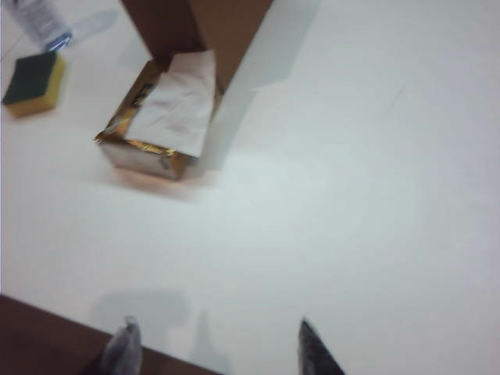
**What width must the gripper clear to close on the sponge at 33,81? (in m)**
Approximately 0.078 m.

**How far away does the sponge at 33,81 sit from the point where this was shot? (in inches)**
Approximately 21.4 in.

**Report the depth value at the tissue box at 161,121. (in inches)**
Approximately 16.0 in.

